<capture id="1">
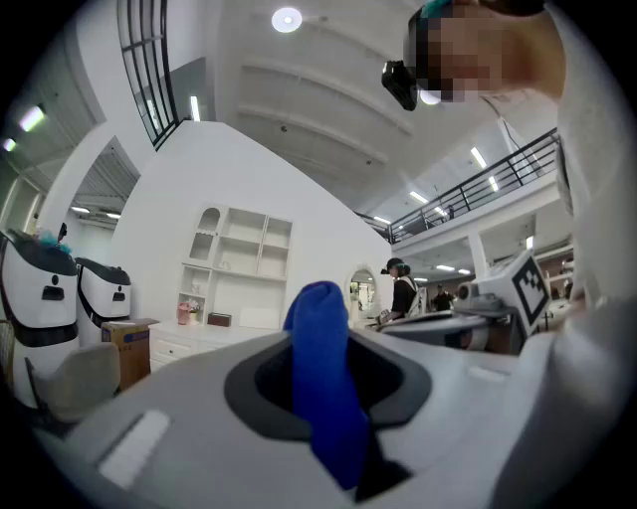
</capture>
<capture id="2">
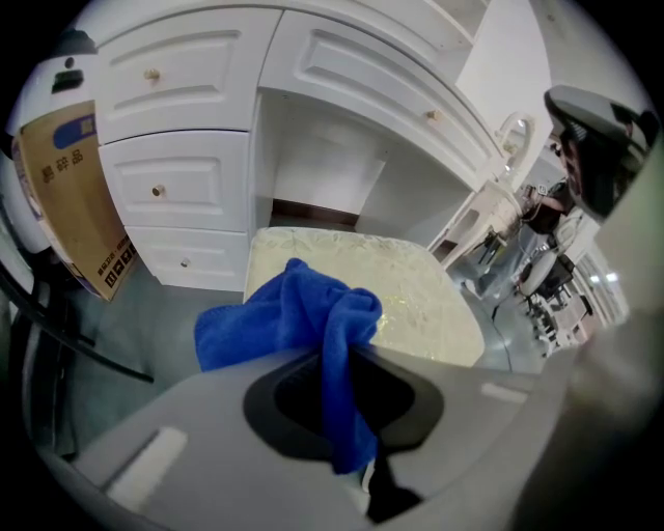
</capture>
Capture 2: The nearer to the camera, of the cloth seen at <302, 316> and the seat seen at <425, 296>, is the cloth.
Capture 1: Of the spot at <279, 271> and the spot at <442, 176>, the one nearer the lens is the spot at <279, 271>.
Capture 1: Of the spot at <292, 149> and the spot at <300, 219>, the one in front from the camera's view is the spot at <300, 219>.
